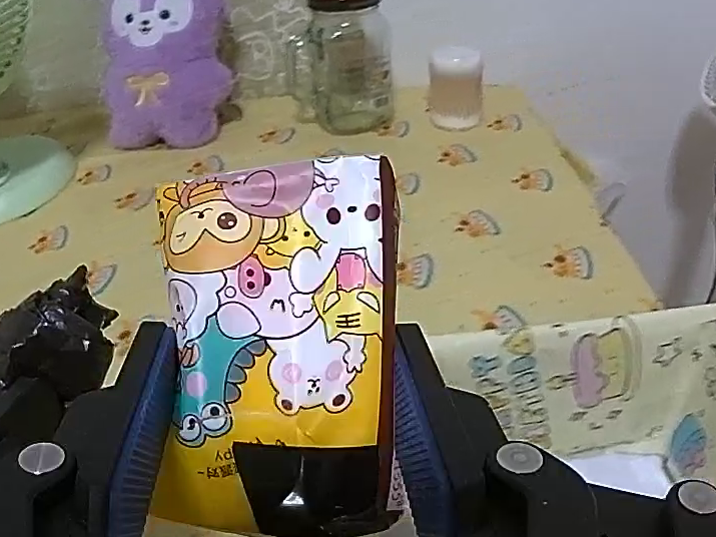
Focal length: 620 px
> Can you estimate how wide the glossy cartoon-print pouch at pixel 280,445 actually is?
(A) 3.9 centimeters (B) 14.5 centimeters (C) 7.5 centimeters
(A)
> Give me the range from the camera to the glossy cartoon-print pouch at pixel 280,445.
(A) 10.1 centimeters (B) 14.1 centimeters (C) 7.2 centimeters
(A)
